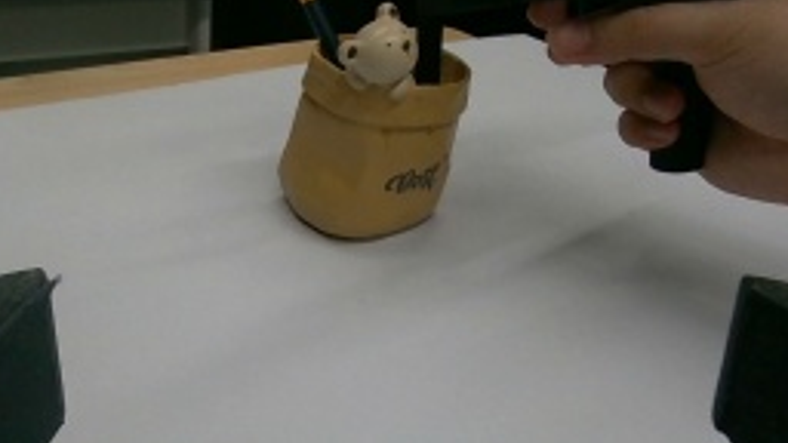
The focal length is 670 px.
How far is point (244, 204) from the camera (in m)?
0.338
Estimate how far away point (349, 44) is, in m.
0.264
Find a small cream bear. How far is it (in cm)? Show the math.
Position in the image: (380, 53)
Opposite edges: (356, 84), (412, 32)
Apparent span = √((412 − 356)² + (84 − 32)²) = 76 px
Actual span ≈ 3.0 cm
Depth = focal length × actual span / apparent span = 670 × 3.0 / 76 = 26.4 cm
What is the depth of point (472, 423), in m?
0.238
